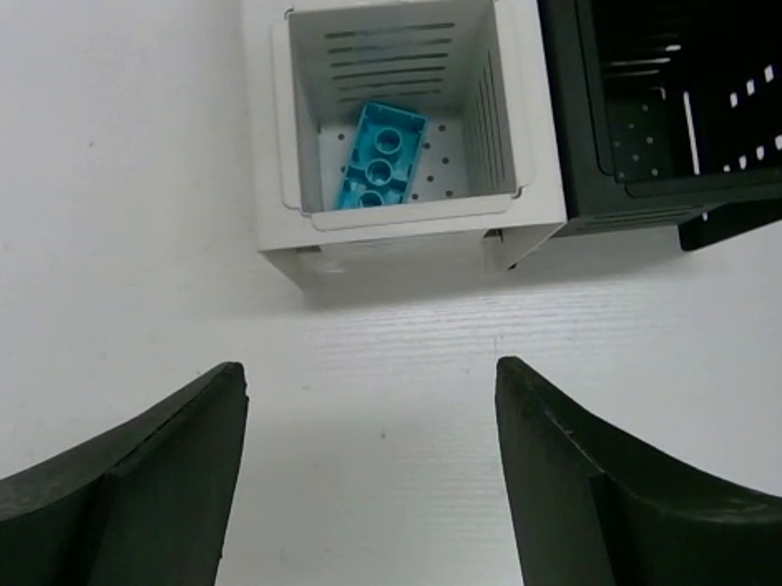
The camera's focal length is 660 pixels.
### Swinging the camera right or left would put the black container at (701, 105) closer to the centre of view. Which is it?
right

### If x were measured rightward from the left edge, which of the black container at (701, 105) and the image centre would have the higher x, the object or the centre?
the object

